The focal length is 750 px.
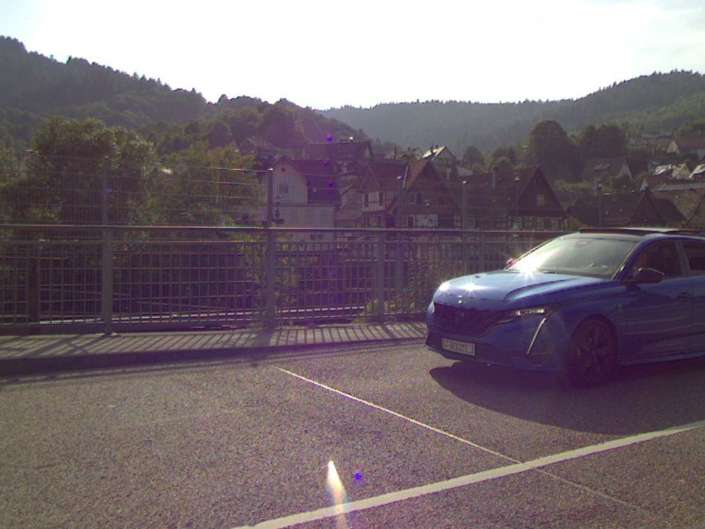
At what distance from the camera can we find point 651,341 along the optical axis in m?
7.70

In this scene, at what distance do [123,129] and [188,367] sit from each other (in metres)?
43.8

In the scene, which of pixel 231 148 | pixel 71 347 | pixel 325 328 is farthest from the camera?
pixel 231 148

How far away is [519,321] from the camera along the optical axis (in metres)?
8.03

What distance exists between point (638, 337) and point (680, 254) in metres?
1.32

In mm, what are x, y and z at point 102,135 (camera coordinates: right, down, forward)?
(-15261, -7568, 45363)

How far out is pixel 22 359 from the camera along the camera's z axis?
717 cm

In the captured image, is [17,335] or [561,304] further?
[17,335]

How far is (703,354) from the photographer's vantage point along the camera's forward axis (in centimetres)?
889

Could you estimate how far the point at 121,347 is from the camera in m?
8.08

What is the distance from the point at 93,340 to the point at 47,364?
1.21m

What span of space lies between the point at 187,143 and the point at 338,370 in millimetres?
46233

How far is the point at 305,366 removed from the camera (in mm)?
7925

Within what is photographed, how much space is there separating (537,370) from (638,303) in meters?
1.18

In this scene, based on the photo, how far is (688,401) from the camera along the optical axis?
258 inches

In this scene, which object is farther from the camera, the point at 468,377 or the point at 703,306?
the point at 703,306

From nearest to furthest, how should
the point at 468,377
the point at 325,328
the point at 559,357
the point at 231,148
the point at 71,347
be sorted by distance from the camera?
the point at 468,377
the point at 71,347
the point at 559,357
the point at 325,328
the point at 231,148

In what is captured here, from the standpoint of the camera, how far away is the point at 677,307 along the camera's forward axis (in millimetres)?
7815

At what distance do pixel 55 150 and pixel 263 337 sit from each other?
4097 centimetres

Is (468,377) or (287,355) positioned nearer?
(468,377)

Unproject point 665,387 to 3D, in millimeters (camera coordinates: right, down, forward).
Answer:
(2906, 1097, 7144)

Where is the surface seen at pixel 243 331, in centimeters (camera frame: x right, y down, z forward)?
(-144, 84, 1002)

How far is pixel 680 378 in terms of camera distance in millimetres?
7516
